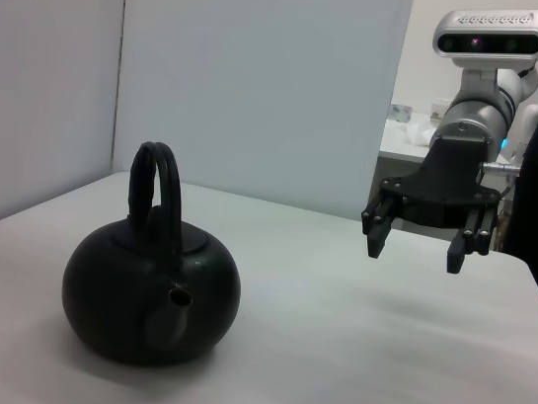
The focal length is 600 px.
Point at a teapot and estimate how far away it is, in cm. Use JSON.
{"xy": [150, 284], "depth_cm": 41.1}
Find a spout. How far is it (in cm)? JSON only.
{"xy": [166, 324], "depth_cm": 41.1}
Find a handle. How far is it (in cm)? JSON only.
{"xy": [153, 156], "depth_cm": 43.2}
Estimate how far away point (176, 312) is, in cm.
40.7
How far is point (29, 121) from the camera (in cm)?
70.9
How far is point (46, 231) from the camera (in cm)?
67.2
